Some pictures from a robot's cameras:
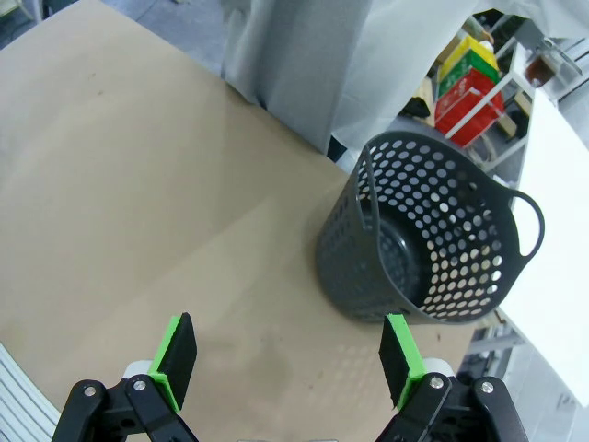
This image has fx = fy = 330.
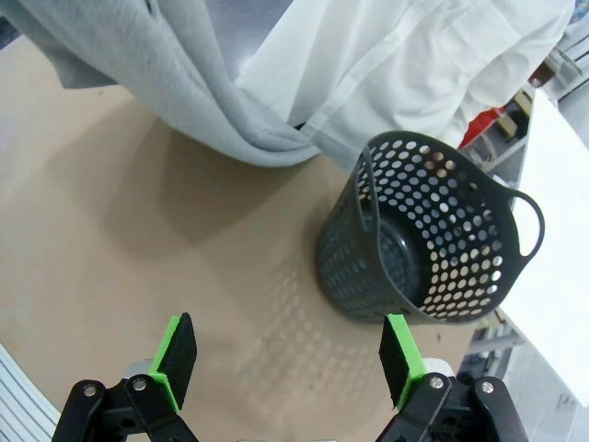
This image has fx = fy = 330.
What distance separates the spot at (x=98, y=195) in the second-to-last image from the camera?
44.3 cm
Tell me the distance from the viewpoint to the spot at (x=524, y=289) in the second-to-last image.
64.5 cm
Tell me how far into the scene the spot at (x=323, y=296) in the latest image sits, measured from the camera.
49.1 cm
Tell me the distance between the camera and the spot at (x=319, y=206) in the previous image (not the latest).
54.3 cm
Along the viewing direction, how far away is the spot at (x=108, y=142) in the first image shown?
47.7 cm
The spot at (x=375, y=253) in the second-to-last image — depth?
30.3 cm
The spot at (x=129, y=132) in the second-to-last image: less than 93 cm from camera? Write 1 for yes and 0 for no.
1
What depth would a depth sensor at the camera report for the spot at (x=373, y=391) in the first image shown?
45.8 cm
